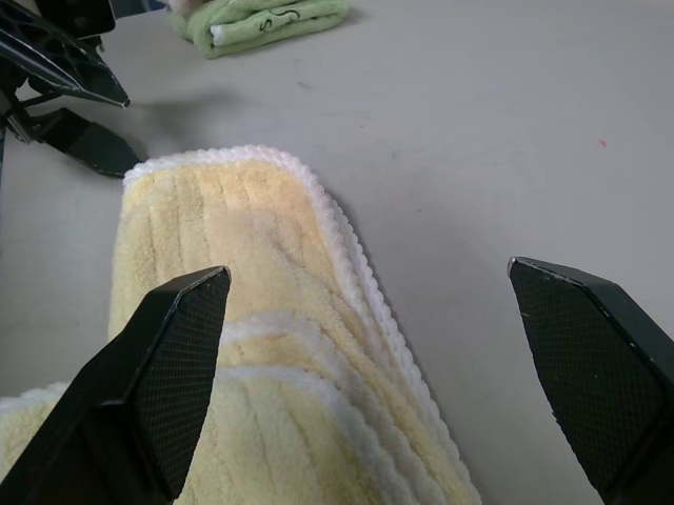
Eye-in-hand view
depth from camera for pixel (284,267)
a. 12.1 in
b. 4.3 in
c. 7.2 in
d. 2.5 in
c
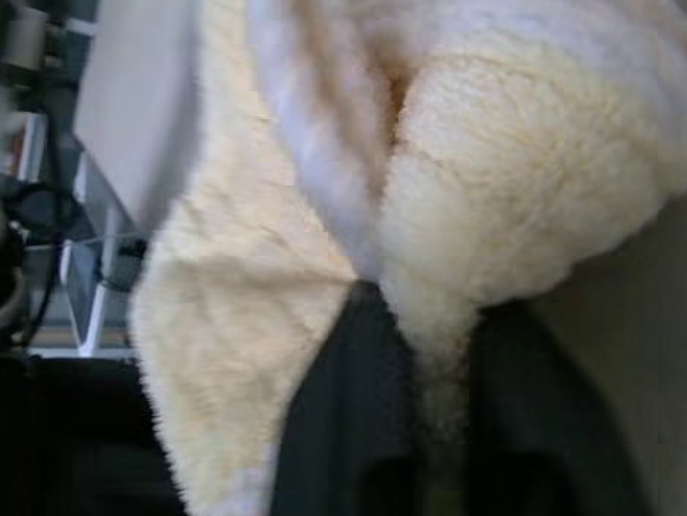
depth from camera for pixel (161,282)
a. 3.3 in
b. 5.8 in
b
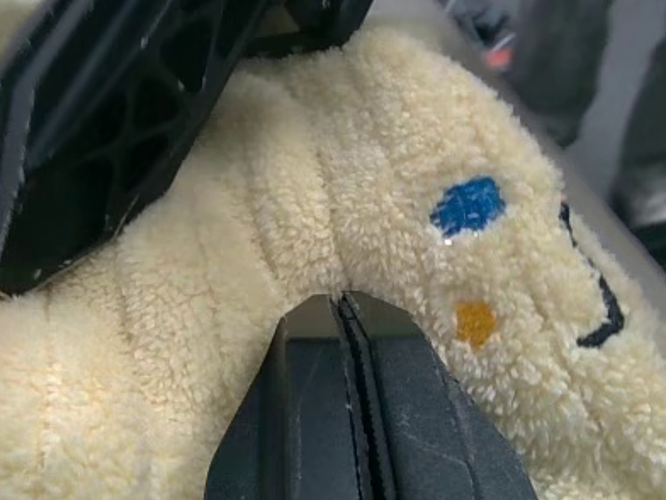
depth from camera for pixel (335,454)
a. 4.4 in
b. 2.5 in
b
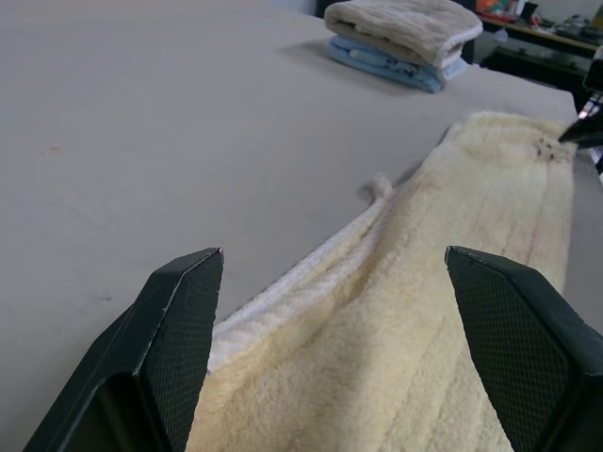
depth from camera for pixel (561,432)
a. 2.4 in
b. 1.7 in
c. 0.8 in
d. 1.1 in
a
